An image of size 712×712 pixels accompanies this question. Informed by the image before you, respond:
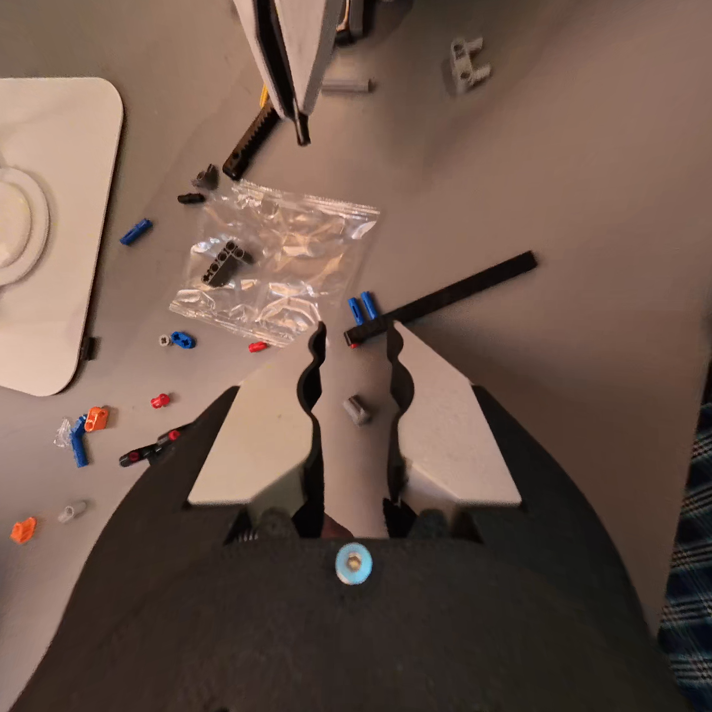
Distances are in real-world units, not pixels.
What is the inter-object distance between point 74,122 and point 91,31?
6.9 cm

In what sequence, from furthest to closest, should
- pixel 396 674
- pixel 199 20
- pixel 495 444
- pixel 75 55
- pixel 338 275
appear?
pixel 75 55 > pixel 199 20 > pixel 338 275 > pixel 495 444 > pixel 396 674

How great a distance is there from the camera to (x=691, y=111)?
139 mm

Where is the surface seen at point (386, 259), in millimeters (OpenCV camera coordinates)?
(17, -54, 168)

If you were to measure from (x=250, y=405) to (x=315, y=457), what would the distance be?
0.087 ft

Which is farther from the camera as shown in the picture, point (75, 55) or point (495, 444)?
point (75, 55)

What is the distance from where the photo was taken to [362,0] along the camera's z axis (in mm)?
168

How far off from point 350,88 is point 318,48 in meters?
0.10

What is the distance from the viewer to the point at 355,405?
0.16 meters

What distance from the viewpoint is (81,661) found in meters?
0.04

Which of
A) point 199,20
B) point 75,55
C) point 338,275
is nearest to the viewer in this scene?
point 338,275

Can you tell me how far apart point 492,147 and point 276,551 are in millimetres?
198

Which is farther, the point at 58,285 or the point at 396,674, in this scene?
the point at 58,285

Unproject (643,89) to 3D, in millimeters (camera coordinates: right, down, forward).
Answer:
(138, -128, 144)

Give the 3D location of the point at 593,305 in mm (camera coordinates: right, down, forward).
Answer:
(116, -25, 146)

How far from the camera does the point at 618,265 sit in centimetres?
14.4

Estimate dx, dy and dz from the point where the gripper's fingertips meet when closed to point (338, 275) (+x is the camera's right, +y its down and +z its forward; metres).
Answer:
(-0.010, -0.031, 0.021)

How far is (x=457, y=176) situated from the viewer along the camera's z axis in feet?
0.53

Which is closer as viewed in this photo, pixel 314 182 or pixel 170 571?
pixel 170 571

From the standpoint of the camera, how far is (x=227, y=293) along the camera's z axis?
187 millimetres

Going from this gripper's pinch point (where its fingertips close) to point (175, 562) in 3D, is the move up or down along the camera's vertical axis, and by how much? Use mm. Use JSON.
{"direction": "down", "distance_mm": 52}

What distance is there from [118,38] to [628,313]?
1.204ft

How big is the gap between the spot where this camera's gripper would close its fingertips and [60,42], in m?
0.32

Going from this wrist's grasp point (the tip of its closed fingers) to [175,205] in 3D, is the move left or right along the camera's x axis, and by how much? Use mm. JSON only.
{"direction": "left", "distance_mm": 120}

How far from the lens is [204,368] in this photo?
189mm

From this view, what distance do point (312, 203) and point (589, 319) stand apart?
0.16m

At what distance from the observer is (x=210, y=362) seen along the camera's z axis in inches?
7.43
